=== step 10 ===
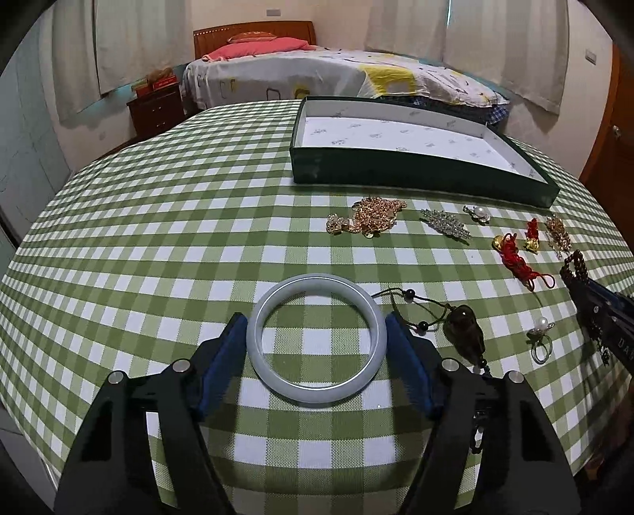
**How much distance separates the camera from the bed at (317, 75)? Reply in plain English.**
0.556 m from the camera.

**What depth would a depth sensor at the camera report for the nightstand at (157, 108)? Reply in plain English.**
That's 1.384 m.

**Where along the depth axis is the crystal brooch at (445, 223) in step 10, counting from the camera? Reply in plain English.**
Looks like 0.177 m.

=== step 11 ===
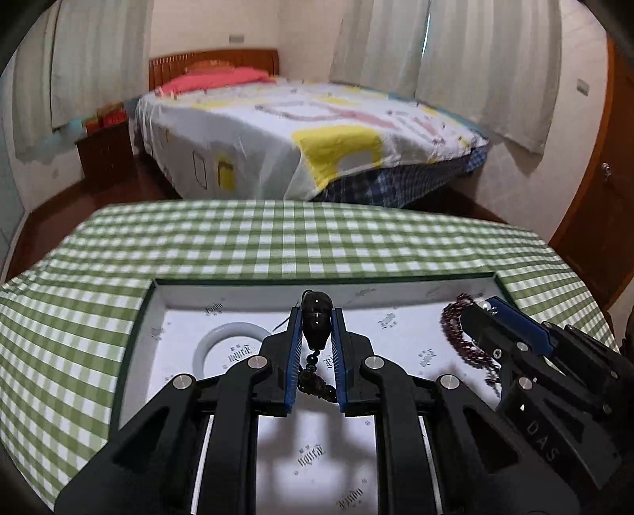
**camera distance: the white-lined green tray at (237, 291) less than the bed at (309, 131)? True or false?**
true

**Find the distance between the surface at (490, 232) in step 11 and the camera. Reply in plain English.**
The camera is 0.369 m from the surface at (490, 232) in step 11.

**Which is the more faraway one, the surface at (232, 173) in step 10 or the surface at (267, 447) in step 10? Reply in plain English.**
the surface at (232, 173) in step 10

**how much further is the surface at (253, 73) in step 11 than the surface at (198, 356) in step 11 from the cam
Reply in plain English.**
I'd say 1.405 m.

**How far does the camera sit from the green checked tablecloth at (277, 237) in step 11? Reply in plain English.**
Estimated at 0.300 m.

